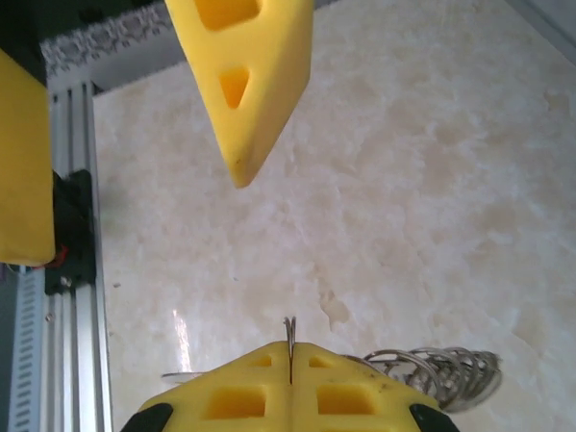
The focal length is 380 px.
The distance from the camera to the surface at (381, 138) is 52.3 centimeters.
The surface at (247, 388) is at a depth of 7.0 centimeters.
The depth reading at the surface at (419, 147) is 50.3 centimeters.
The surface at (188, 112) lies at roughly 62.3 centimeters from the camera.
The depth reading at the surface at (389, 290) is 42.5 centimeters.
